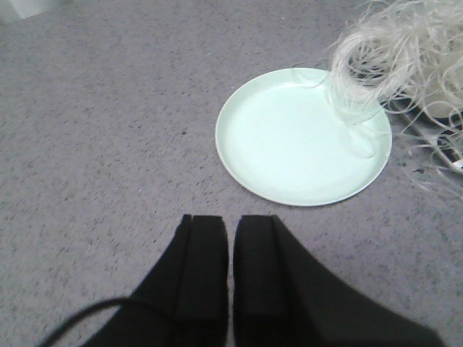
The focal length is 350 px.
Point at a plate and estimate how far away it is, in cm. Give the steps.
Pixel: (285, 144)
Opposite edges: (232, 95), (370, 183)
Span in the image = sqrt((370 - 232)^2 + (183 - 95)^2) = 164 px
Physical span ≈ 18.2 cm
Distance from the camera = focal length * physical span / span in the image = 350 * 18.2 / 164 = 38.8 cm
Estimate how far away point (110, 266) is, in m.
0.34
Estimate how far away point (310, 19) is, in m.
0.51
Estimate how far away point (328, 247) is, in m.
0.33
